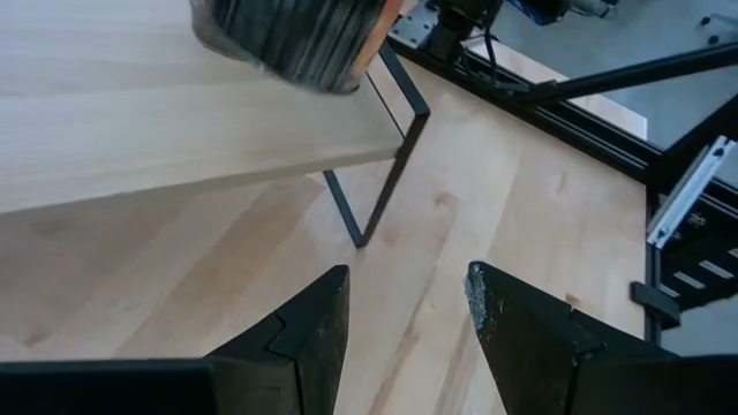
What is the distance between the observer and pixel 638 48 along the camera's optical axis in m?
2.670

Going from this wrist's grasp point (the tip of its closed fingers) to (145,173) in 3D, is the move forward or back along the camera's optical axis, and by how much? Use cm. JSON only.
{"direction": "forward", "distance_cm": 8.8}

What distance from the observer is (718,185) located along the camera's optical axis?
1.814 feet

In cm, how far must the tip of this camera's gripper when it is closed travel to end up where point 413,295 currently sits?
25.7

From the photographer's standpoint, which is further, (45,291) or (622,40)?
(622,40)

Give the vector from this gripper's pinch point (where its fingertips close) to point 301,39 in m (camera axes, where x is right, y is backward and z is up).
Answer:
(-0.040, -0.049, 0.092)

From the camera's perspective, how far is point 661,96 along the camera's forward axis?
7.701 ft

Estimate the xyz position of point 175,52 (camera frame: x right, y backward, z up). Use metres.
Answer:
(-0.134, -0.253, 0.109)

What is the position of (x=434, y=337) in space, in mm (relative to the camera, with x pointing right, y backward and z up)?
(57, -340, -115)

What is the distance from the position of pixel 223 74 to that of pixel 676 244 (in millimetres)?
696

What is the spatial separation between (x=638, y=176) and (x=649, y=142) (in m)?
0.072

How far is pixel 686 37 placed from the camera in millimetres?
3004

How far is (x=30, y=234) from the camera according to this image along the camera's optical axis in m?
0.305

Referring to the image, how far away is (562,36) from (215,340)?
2907mm

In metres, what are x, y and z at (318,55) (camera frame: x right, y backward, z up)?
(-0.023, -0.164, 0.069)

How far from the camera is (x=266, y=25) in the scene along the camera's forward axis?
156mm

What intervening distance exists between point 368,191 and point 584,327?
1.156 ft

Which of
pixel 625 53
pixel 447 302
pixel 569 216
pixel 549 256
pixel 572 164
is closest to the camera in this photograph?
pixel 447 302

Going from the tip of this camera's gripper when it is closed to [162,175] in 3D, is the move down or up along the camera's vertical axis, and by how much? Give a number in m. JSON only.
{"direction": "up", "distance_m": 0.038}

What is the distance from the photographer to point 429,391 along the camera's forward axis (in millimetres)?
313

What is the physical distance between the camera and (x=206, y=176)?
206 mm

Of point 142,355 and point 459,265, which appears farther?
point 459,265

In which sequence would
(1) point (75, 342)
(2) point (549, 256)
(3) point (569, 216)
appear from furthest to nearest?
(3) point (569, 216) → (2) point (549, 256) → (1) point (75, 342)

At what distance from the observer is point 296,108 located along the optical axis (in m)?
0.251

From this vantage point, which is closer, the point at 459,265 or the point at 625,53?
the point at 459,265

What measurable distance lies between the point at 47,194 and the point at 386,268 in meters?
0.262

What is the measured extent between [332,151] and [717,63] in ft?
1.559
